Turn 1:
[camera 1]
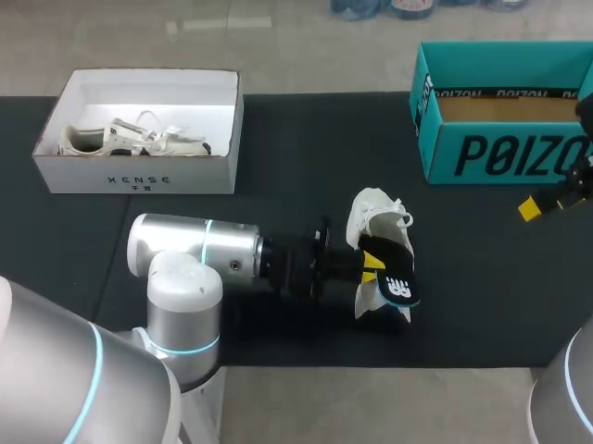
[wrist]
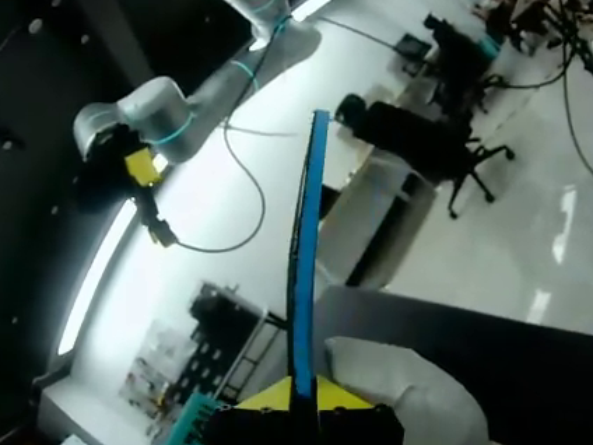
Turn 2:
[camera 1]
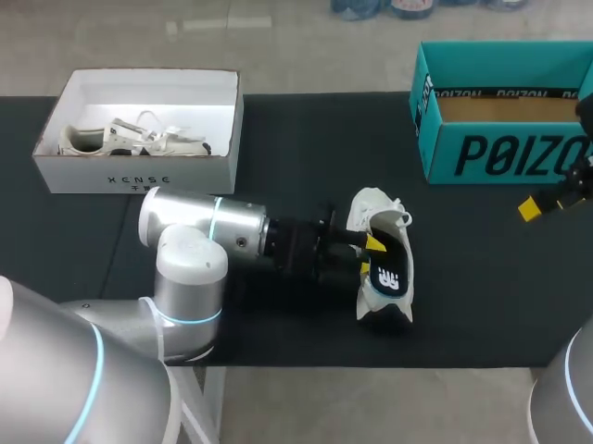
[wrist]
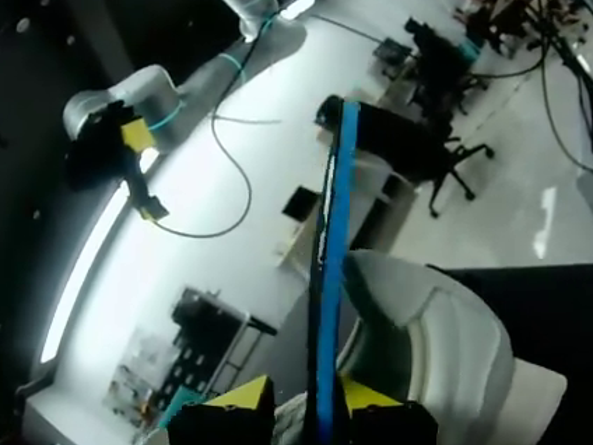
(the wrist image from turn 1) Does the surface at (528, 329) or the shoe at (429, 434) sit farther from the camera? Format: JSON {"result": "surface at (528, 329)"}
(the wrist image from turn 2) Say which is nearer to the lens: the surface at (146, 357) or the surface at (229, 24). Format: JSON {"result": "surface at (146, 357)"}
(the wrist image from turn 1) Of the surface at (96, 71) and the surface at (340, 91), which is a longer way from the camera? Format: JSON {"result": "surface at (340, 91)"}
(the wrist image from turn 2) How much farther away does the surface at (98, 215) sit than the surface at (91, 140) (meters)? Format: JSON {"result_m": 2.10}
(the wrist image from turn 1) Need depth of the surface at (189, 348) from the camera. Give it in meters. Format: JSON {"result_m": 2.51}
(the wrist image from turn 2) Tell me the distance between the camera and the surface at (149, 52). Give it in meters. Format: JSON {"result_m": 2.69}
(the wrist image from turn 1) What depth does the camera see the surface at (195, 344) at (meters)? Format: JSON {"result_m": 2.51}
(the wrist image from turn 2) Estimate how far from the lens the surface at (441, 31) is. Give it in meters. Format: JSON {"result_m": 3.15}
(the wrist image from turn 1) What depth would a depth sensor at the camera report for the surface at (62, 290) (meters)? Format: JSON {"result_m": 2.65}
